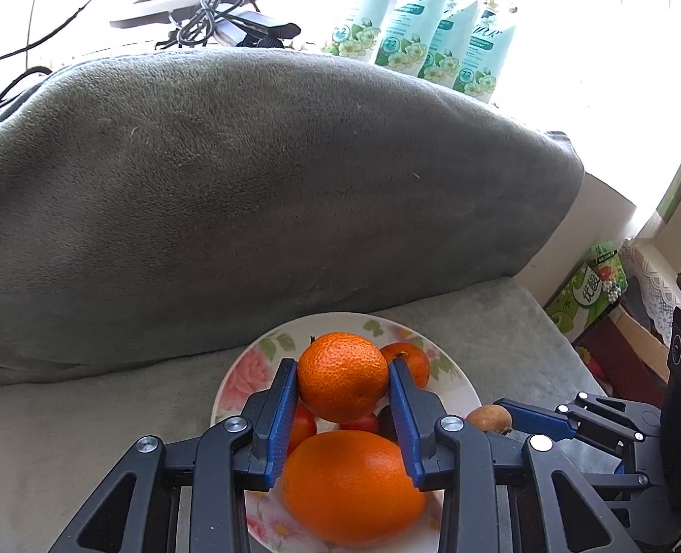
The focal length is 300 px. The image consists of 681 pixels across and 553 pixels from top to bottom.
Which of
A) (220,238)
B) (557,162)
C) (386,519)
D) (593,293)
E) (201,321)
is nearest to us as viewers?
(386,519)

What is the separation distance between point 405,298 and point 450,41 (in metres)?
0.33

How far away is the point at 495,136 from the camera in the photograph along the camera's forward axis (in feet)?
0.58

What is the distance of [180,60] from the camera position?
8.7 cm

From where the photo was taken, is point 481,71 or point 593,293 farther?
point 593,293

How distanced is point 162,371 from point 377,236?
182mm

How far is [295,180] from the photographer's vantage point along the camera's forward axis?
5.58 inches

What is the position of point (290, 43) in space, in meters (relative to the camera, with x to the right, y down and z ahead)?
(-0.029, -0.136, 0.137)

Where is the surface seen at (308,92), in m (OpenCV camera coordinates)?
(-0.014, -0.082, 0.117)

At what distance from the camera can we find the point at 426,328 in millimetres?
271

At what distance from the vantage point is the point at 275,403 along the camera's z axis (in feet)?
0.29

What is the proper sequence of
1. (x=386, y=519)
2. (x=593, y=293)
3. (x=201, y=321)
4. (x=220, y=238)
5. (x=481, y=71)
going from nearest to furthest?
(x=386, y=519) → (x=220, y=238) → (x=201, y=321) → (x=481, y=71) → (x=593, y=293)

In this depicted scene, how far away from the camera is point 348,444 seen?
0.413 feet

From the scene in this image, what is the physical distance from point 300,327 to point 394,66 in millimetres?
310

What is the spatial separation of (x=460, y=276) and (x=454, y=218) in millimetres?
96

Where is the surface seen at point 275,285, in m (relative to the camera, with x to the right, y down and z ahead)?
(-0.043, 0.006, 0.195)

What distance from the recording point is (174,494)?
0.06m

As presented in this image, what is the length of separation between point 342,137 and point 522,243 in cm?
26.3

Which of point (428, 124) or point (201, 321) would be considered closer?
point (428, 124)

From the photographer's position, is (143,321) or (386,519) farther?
(143,321)

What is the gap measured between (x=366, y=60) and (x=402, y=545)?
41.0 centimetres

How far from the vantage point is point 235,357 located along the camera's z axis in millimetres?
208

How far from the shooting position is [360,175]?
0.16 metres
